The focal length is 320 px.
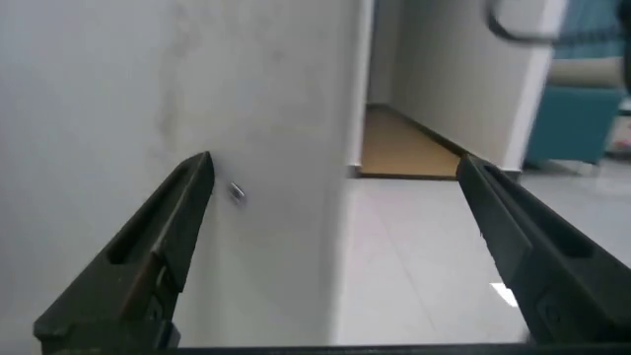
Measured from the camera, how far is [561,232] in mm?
83

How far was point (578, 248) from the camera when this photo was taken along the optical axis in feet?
0.260
